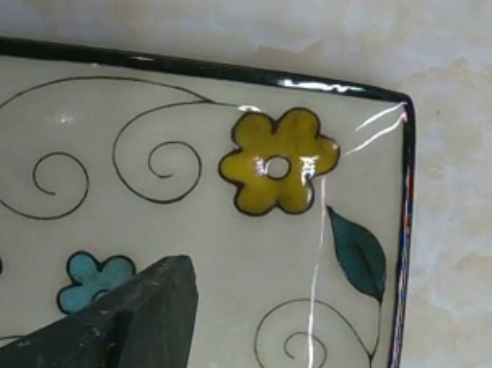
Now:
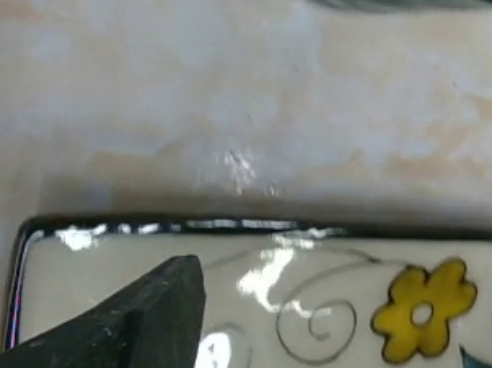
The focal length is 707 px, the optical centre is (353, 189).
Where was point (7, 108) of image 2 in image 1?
[201, 10]
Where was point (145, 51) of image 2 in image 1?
out of view
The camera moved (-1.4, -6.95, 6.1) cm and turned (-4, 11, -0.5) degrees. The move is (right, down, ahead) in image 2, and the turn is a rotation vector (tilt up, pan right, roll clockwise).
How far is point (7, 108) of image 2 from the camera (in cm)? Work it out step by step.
Same point in image 1: (201, 10)
Lens distortion: small
With the camera's turn undone = (201, 10) rotated by (4, -11, 0.5) degrees = (48, -59)
Shift in y = -59 - 108 = -167 px
Pixels from centre = -59 - 189 = -248 px
Depth = (focal length * move down - pixels from centre * move ahead) / shift = (707 * (-6.95) - (-248) * 6.1) / (-167) = (-4913.65 - (-1512.8)) / (-167) = -3400.85 / (-167) = 20.4 cm
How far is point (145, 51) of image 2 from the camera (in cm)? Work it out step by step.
Same point in image 1: out of view, so can't triangulate
Depth by eye: about 22.2 cm
